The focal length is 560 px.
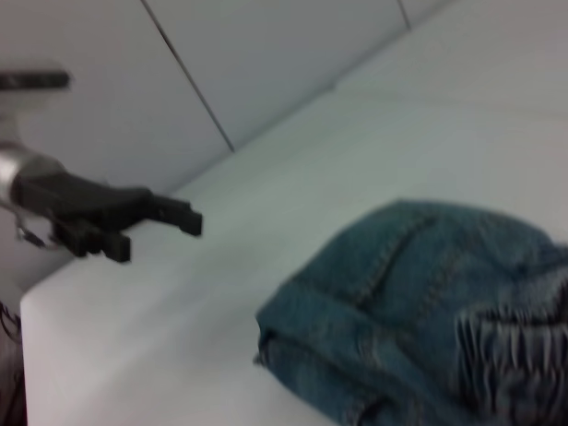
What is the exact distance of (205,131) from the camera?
0.886 m

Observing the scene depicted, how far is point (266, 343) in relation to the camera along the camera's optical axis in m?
0.441

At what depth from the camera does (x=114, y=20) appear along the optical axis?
0.773 metres

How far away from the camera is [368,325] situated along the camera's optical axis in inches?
15.76

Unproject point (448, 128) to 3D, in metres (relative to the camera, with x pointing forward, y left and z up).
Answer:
(0.625, -0.183, 0.094)

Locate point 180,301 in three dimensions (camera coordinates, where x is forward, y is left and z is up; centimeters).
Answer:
(60.1, 11.1, -9.5)

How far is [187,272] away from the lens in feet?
2.123

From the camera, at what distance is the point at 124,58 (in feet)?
2.611

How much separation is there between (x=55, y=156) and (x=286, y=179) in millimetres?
338

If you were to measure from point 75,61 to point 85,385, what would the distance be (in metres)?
0.441

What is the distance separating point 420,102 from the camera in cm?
71.7

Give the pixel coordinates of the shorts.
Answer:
[418,305]

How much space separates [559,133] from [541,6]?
0.346 meters

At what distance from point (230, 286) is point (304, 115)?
40.1 centimetres

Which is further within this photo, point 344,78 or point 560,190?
point 344,78

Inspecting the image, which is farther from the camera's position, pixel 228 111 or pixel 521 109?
pixel 228 111

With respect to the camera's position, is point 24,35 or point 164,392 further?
point 24,35

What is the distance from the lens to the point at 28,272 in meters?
0.845
